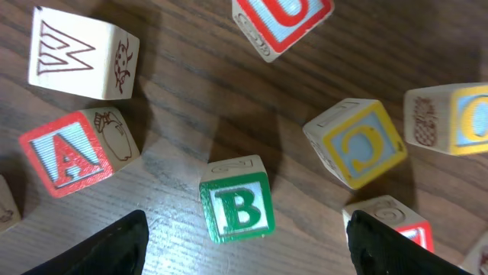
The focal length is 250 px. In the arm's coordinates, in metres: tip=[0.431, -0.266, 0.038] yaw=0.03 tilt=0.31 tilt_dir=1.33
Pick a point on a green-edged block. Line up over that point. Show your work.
Green-edged block: pixel (236, 195)
Where the gripper would land: (241, 210)
Offset right in the image ≈ -0.002 m
Offset up in the image ≈ 0.007 m
Image right, in the arm's axes = (cos(yaw), sin(yaw)) = (cos(0.03), sin(0.03)) = (1.000, 0.030)
Image up, in the arm's axes = (-sin(yaw), cos(yaw)) = (-0.030, 1.000)
Move = offset right × image right + offset up × image up = -0.002 × (1.000, 0.030) + 0.007 × (-0.030, 1.000) = (-0.002, 0.007) m
Goal = tip + move = (0.431, -0.266) + (-0.002, 0.007) = (0.429, -0.259) m
Length of the move = √((-0.002)² + 0.007²) = 0.007 m
Already lined up (within 0.02 m)? 0.007 < 0.02, so yes
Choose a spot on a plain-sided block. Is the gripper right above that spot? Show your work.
Plain-sided block: pixel (84, 50)
Where the gripper would land: (241, 210)
Offset right in the image ≈ -0.060 m
Offset up in the image ≈ 0.066 m
Image right, in the arm's axes = (cos(yaw), sin(yaw)) = (cos(0.03), sin(0.03)) = (1.000, 0.030)
Image up, in the arm's axes = (-sin(yaw), cos(yaw)) = (-0.030, 1.000)
Move = offset right × image right + offset up × image up = -0.060 × (1.000, 0.030) + 0.066 × (-0.030, 1.000) = (-0.062, 0.064) m
Goal = tip + move = (0.431, -0.266) + (-0.062, 0.064) = (0.369, -0.202) m
Length of the move = √((-0.062)² + 0.064²) = 0.089 m
Lined up (within 0.02 m)? 0.089 ≥ 0.02, so no
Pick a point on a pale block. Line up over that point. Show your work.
Pale block: pixel (351, 134)
Where the gripper would land: (241, 210)
Offset right in the image ≈ 0.046 m
Offset up in the image ≈ 0.035 m
Image right, in the arm's axes = (cos(yaw), sin(yaw)) = (cos(0.03), sin(0.03)) = (1.000, 0.030)
Image up, in the arm's axes = (-sin(yaw), cos(yaw)) = (-0.030, 1.000)
Move = offset right × image right + offset up × image up = 0.046 × (1.000, 0.030) + 0.035 × (-0.030, 1.000) = (0.045, 0.036) m
Goal = tip + move = (0.431, -0.266) + (0.045, 0.036) = (0.476, -0.230) m
Length of the move = √(0.045² + 0.036²) = 0.058 m
Already lined up (within 0.02 m)? 0.058 ≥ 0.02, so no
